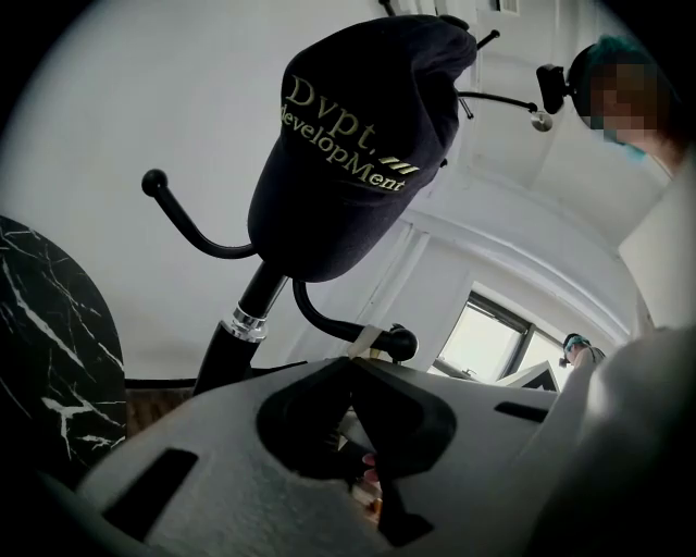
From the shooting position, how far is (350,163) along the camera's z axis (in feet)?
0.23

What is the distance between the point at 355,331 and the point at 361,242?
6.4 cm

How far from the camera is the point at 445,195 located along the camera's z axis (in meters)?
1.46

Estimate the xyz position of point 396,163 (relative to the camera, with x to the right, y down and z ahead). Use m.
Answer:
(0.022, -0.052, 0.064)

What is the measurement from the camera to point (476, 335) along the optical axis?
146.9 cm

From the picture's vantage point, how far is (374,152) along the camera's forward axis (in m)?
0.06

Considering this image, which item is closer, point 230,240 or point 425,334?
point 230,240

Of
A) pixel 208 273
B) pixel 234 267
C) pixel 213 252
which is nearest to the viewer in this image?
pixel 213 252

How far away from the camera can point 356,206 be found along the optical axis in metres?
0.09

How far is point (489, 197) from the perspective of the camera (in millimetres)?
1360

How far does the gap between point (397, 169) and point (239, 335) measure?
179 mm

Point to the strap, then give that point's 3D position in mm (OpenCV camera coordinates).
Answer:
(364, 337), at (11, 42, 110)

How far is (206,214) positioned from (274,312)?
0.72 m

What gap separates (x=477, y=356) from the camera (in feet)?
4.63

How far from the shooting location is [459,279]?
55.07 inches

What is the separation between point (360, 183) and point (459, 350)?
201.9 centimetres

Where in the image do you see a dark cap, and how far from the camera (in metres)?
(349, 143), 0.063 metres

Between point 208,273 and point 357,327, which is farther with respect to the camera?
point 208,273

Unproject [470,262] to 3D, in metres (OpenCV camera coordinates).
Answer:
(1.200, -0.144, 1.400)
